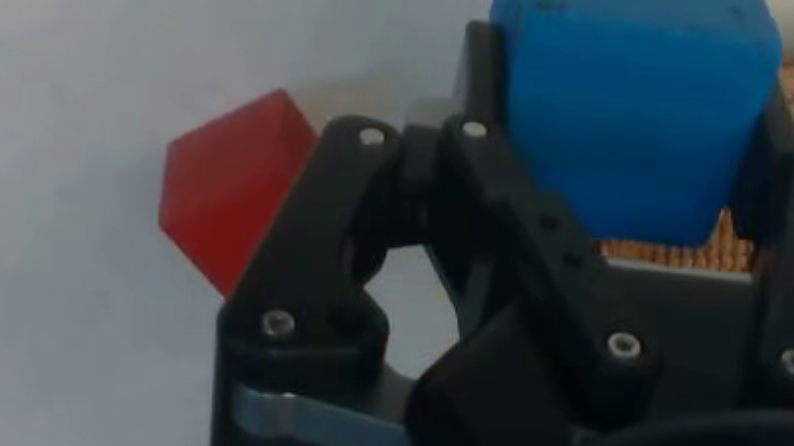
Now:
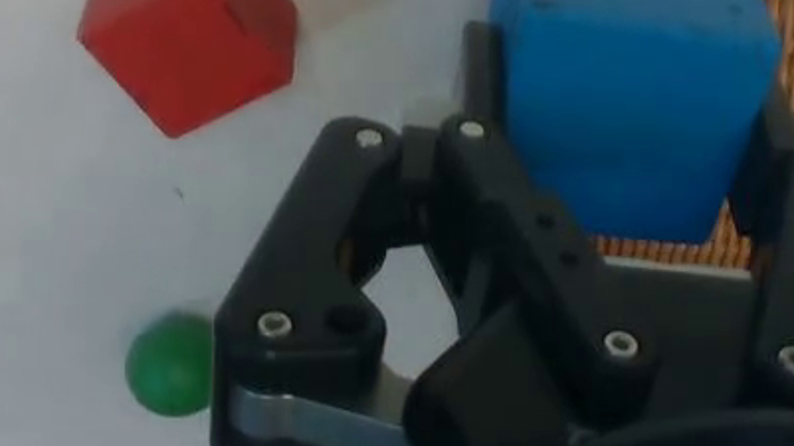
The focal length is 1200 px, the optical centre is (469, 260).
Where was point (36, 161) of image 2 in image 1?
[92, 318]
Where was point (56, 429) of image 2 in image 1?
out of view
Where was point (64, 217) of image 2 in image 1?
[114, 367]
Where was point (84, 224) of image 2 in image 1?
[132, 374]
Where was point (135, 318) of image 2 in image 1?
out of view
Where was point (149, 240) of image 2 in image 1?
[193, 386]
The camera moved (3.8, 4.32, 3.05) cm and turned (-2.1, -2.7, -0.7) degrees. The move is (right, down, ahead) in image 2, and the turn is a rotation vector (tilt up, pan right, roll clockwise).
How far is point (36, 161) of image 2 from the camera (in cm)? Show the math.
In image 1: (92, 318)
Lens distortion: small
Without the rotation = (92, 318) rotated by (2.1, 2.7, 0.7) degrees = (153, 269)
Shift in x = 153 - 36 = 117 px
Pixels from centre = 153 - 469 = -316 px
Depth = (focal length × move right - pixels from centre × move ahead) / shift = (1200 × 3.8 - (-316) × 3.05) / 117 = (4560 - (-963.8)) / 117 = 5523.8 / 117 = 47.2 cm
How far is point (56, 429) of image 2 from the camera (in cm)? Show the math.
In image 1: out of view, so can't triangulate
Estimated depth ≈ 58.4 cm
